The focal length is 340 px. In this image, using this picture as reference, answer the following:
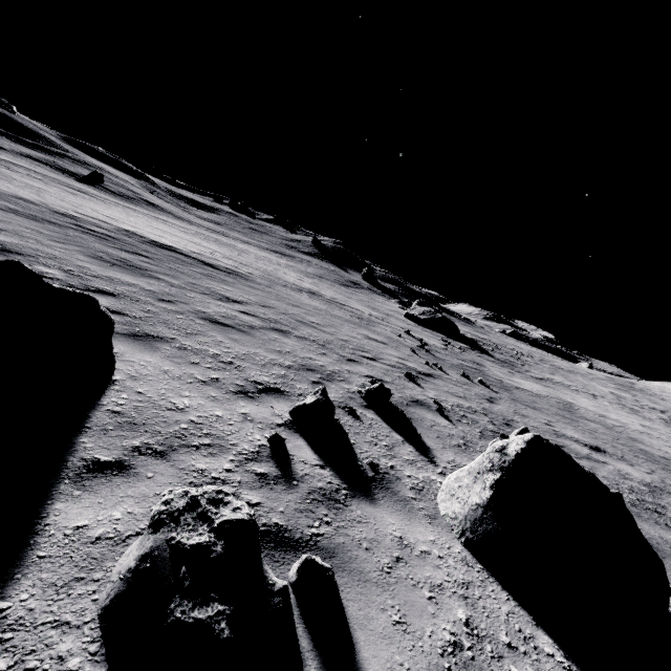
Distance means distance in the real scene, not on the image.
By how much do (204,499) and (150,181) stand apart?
94228 mm

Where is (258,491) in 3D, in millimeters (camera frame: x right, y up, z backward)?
(-700, -1414, -3047)

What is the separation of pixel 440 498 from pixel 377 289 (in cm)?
5805

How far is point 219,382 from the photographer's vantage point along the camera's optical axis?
485cm

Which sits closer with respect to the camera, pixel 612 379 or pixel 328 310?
pixel 328 310

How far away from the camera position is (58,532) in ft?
6.64

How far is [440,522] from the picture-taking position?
371cm

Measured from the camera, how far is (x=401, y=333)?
1917 cm

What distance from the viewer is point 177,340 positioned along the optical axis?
5742mm

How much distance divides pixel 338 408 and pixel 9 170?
26.8 m

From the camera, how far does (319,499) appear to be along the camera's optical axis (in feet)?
10.7

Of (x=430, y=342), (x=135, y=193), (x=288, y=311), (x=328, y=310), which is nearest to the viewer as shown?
(x=288, y=311)

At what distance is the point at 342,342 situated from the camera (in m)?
10.9

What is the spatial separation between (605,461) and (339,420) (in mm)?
8727

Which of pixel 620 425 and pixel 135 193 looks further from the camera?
pixel 135 193

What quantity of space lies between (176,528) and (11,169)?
2931 cm

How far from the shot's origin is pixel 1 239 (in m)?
7.22

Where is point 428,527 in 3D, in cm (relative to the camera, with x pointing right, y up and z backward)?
(97, -202, -353)

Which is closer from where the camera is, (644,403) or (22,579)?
(22,579)

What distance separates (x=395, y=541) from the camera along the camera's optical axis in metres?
3.13

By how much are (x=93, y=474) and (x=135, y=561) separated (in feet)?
3.13

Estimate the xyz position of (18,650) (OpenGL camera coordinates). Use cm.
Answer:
(-140, -139, -148)

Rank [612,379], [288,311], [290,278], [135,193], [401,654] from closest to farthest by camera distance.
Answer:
[401,654], [288,311], [290,278], [135,193], [612,379]
